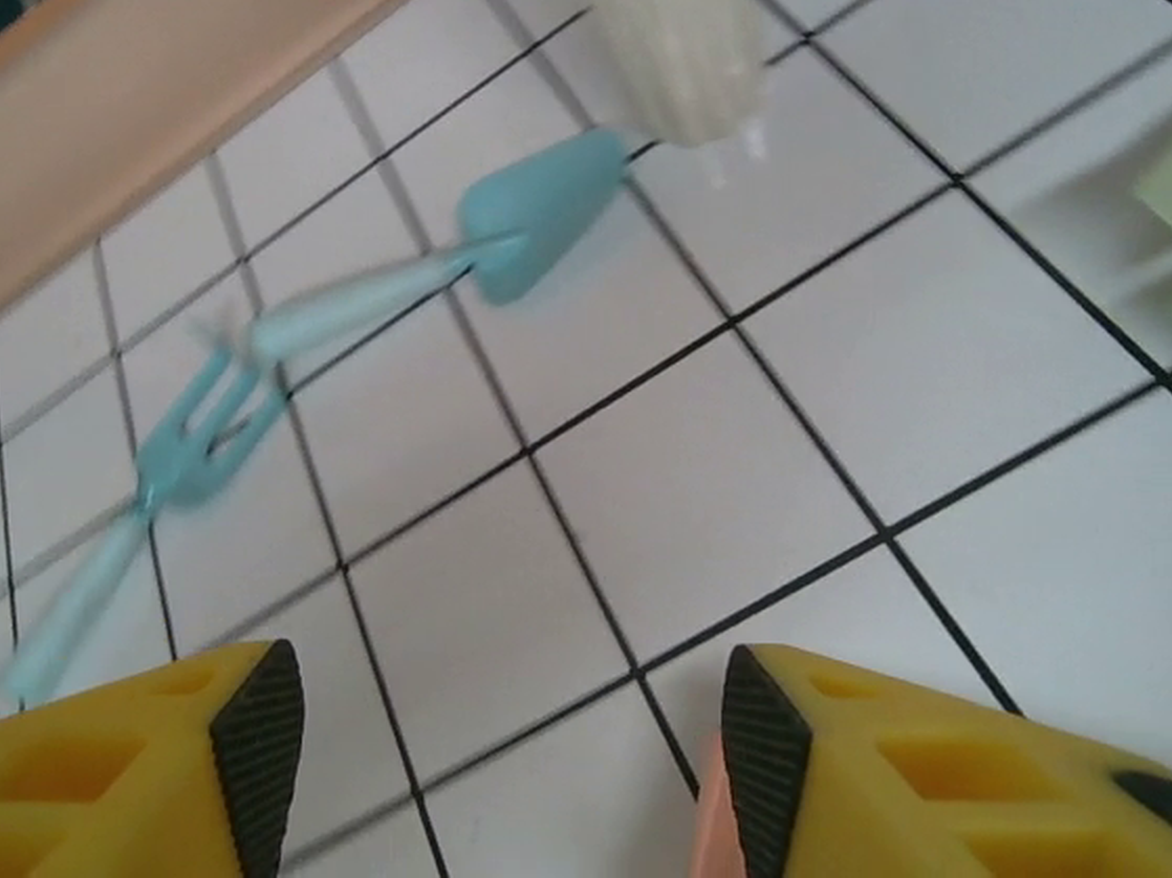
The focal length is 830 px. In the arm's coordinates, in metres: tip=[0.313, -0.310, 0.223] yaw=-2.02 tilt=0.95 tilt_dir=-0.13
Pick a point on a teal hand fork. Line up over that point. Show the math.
Teal hand fork: pixel (183, 464)
Where the gripper would land: (767, 728)
Gap right in the image ≈ -0.275 m
Gap up in the image ≈ 0.127 m
Image right, in the arm's axes = (cos(yaw), sin(yaw)) = (cos(-2.02), sin(-2.02)) = (-0.434, -0.901)
Image up, in the arm's axes = (-sin(yaw), cos(yaw)) = (0.901, -0.434)
Move = gap right × image right + gap up × image up = -0.275 × (-0.434, -0.901) + 0.127 × (0.901, -0.434) = (0.234, 0.193) m
Target = tip + move = (0.313, -0.310) + (0.234, 0.193) = (0.547, -0.117) m
Distance to move = √(0.234² + 0.193²) = 0.303 m
Lined up to begin with (within 0.02 m)? 0.303 ≥ 0.02, so no
